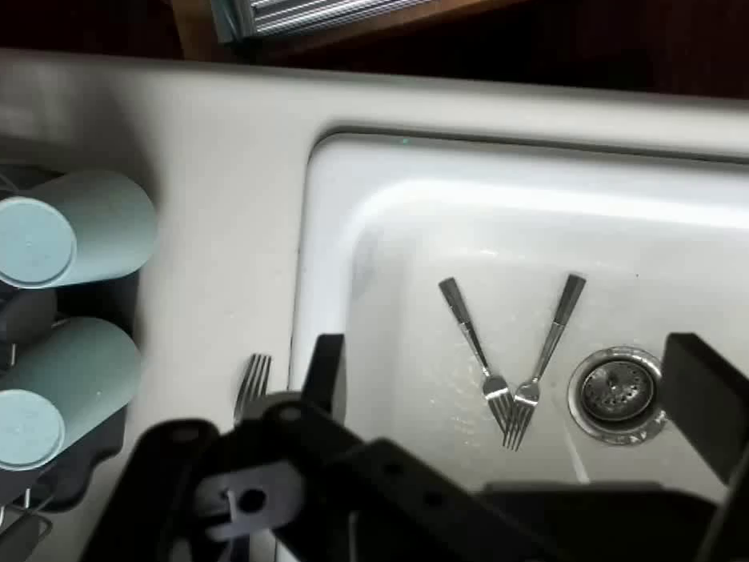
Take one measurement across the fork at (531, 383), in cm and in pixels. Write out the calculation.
Real size ≈ 20.6 cm
Opposite edges: (507, 446), (575, 274)
Apparent size = √((575 - 507)² + (446 - 274)²) = 185 px
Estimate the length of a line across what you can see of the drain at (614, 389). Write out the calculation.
Real size ≈ 10.9 cm
Opposite edges: (609, 348), (621, 444)
Apparent size = √((621 - 609)² + (444 - 348)²) = 97 px
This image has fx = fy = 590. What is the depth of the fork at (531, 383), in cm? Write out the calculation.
Depth = focal length · real size / apparent size = 590 · 20.6 / 185 = 65.7 cm
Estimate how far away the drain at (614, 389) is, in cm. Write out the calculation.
Depth = focal length · real size / apparent size = 590 · 10.9 / 97 = 66.3 cm
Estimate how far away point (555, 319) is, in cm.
63.5
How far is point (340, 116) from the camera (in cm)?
46.1
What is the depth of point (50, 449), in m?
0.374
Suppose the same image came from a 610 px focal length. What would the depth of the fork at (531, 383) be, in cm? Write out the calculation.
Depth = focal length · real size / apparent size = 610 · 20.6 / 185 = 67.9 cm
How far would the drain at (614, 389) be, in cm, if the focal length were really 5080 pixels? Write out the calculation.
Depth = focal length · real size / apparent size = 5080 · 10.9 / 97 = 570.8 cm
